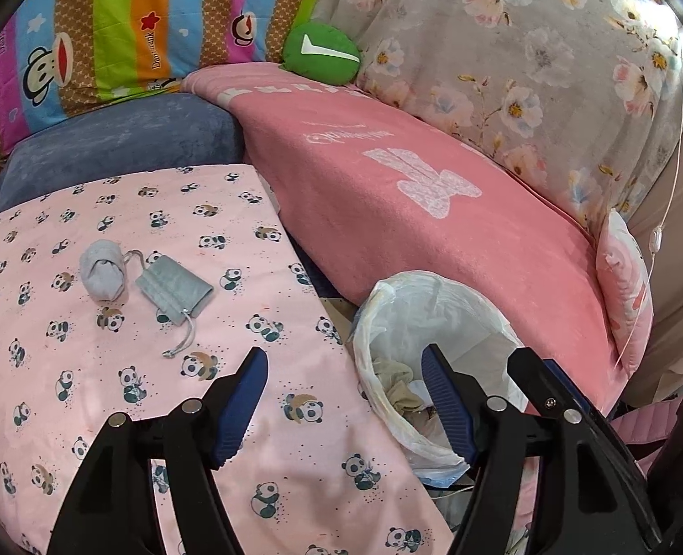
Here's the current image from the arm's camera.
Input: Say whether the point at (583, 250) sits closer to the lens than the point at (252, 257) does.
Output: No.
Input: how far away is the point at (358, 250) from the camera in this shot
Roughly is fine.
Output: Around 0.52 m.
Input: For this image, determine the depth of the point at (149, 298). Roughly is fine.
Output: Its depth is about 0.25 m.
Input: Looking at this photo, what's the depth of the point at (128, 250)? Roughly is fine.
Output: Its depth is about 0.27 m.
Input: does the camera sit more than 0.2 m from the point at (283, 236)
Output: Yes.
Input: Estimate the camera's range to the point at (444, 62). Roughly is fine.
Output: I'd estimate 0.76 m.
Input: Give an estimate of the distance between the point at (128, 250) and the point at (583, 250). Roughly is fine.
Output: That's roughly 1.07 m.
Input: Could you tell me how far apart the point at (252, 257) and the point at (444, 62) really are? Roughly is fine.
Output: About 1.00 m, straight-line.
